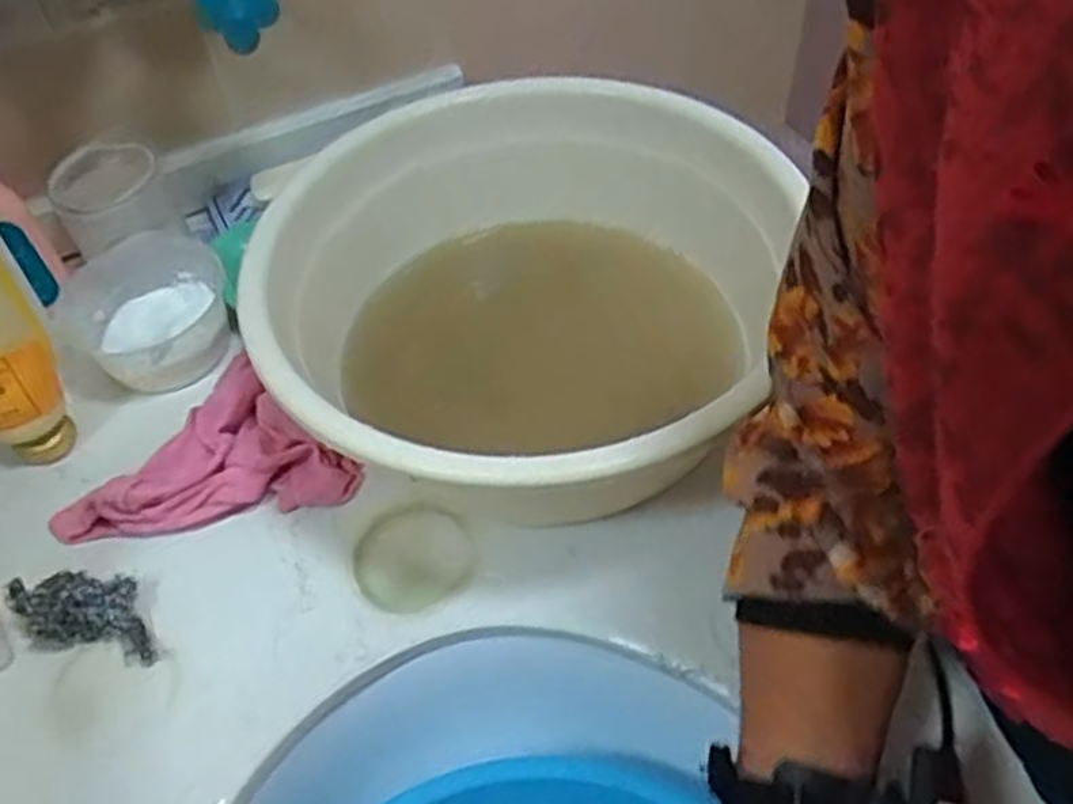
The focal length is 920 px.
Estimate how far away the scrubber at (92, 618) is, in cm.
52.9
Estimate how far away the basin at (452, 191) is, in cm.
59.1
